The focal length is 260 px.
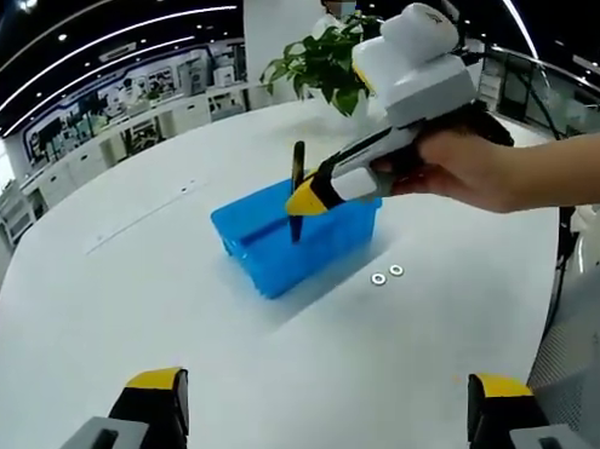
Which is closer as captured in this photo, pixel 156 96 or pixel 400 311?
pixel 400 311

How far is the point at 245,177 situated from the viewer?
19.02 inches

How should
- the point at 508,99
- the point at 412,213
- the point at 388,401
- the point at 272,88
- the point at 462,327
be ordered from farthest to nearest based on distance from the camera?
the point at 508,99, the point at 272,88, the point at 412,213, the point at 462,327, the point at 388,401

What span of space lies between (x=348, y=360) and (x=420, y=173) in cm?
16.8

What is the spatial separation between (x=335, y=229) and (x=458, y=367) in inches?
7.17

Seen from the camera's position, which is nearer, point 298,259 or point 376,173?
point 376,173

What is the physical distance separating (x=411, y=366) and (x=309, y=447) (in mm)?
109

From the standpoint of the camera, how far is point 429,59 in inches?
4.49

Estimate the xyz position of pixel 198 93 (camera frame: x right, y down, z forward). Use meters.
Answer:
(-1.173, -1.479, 2.446)

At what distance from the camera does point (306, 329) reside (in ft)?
0.725

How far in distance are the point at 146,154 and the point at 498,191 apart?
3.114 feet

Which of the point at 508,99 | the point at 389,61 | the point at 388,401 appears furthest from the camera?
the point at 508,99

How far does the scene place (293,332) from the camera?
0.220 meters

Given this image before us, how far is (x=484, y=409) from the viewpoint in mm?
52

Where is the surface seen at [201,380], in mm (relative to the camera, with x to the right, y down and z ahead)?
(-93, 136, 185)

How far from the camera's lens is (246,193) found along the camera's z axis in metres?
0.433

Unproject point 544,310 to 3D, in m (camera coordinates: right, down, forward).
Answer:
(0.285, 0.095, 0.182)

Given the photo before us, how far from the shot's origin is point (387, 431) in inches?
5.37

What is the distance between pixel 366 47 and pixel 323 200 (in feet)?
0.395

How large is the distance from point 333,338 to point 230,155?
0.508m

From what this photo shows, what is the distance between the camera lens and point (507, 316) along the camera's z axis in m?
0.192

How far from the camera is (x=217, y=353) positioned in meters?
0.207

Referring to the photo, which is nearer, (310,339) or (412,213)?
(310,339)
